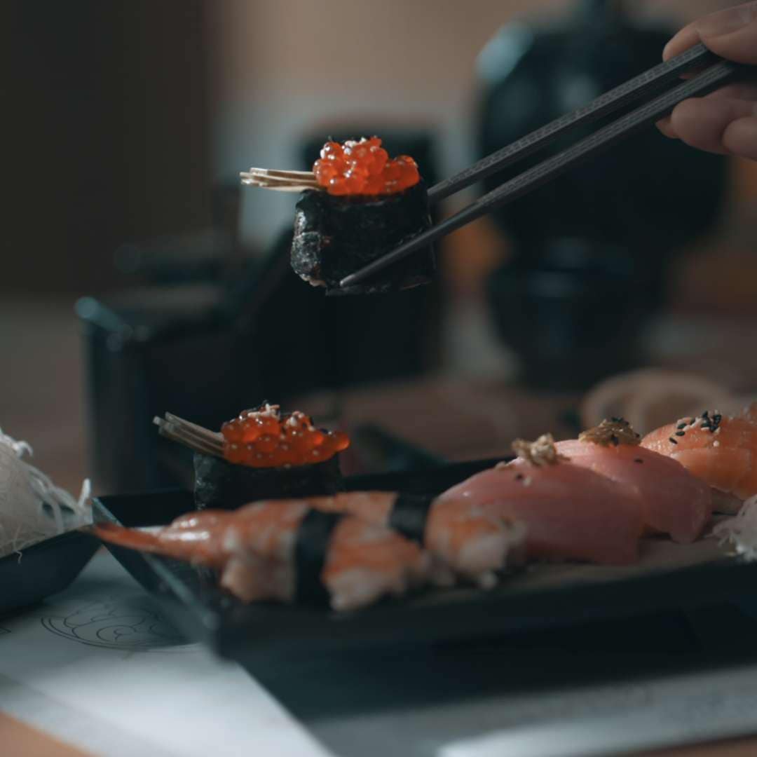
What's the length of the vector from the chopstick near (x=563, y=160) to the nori seaweed wrap near (x=259, y=481)? Answer: 144 mm
Not the length, the width: how wide is the shrimp nigiri near (x=278, y=549)? Answer: 29 mm
Measured side to side, is the sushi roll held by chopsticks larger than 100 mm? Yes or no? Answer: No
Determine the distance from the sushi roll held by chopsticks near (x=355, y=216) to the gunkan maki sushi near (x=259, y=457). Answer: 84 mm
What's your best estimate of how long the shrimp nigiri near (x=278, y=549) is? Answer: 97 mm
